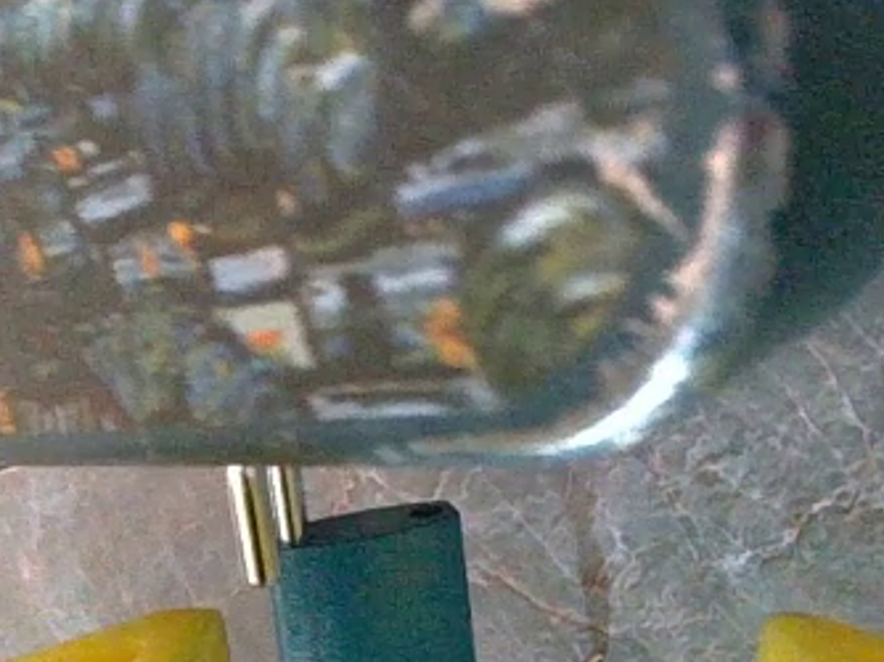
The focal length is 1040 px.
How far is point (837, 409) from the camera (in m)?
0.11
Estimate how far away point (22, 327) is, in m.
0.07
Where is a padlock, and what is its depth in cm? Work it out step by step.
Location: (371, 620)
Endpoints: (274, 606), (466, 582)
Apparent span = sqrt((466 - 274)**2 + (606 - 582)**2) = 193 px
True span ~ 2.3 cm
Distance = focal length * true span / apparent span = 1040 * 2.3 / 193 = 12.4 cm
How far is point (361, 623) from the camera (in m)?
0.12
